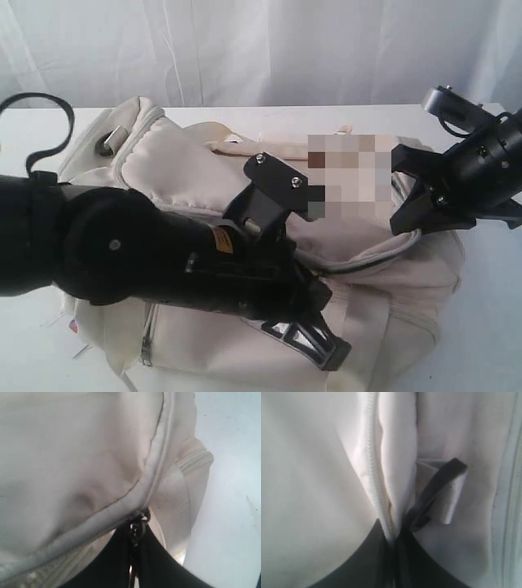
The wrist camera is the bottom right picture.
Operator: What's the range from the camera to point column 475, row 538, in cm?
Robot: 13.3 cm
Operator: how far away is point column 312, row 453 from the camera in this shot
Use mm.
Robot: 141 mm
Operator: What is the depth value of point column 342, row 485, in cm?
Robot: 14.3 cm
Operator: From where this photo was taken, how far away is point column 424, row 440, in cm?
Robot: 12.1 cm
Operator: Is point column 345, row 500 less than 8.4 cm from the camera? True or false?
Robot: false
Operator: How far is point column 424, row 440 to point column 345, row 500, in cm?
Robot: 6.9 cm
